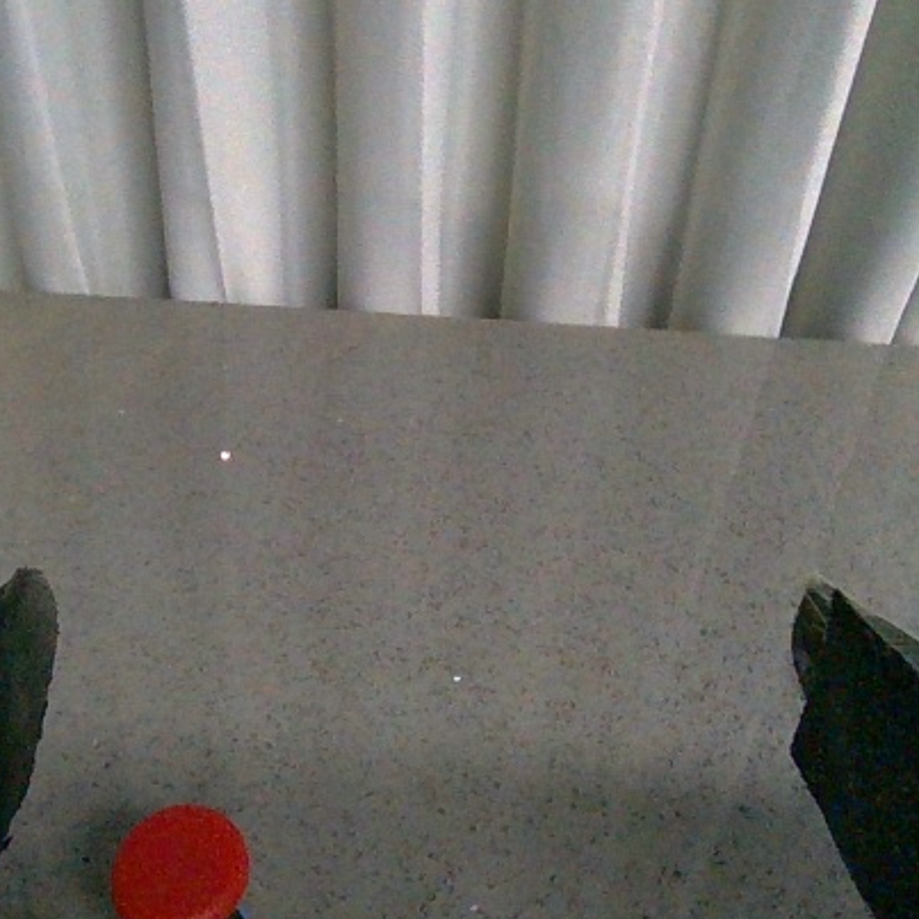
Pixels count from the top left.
Aiming the end effector at the small mushroom-head push button requires, in the camera image, a move down.
The scene depth at the small mushroom-head push button is 24 cm.
The left-right offset of the small mushroom-head push button with respect to the end effector is 5 cm left.
